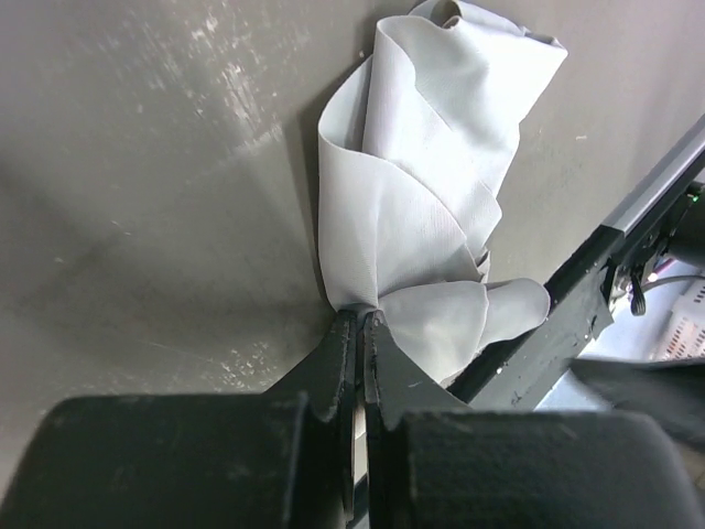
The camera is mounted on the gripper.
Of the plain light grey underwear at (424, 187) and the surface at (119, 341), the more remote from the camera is the plain light grey underwear at (424, 187).
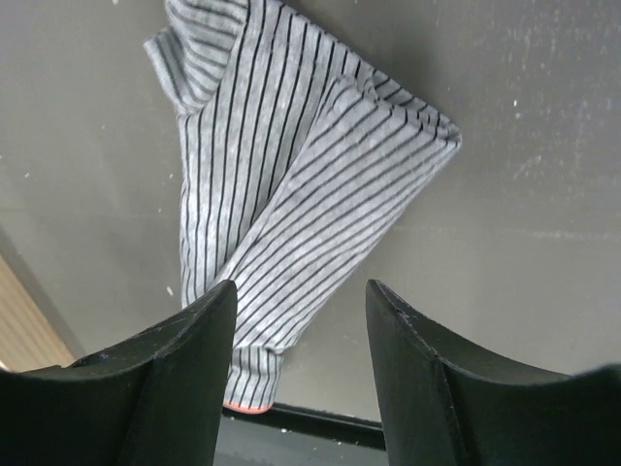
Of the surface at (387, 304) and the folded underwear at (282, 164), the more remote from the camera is the folded underwear at (282, 164).
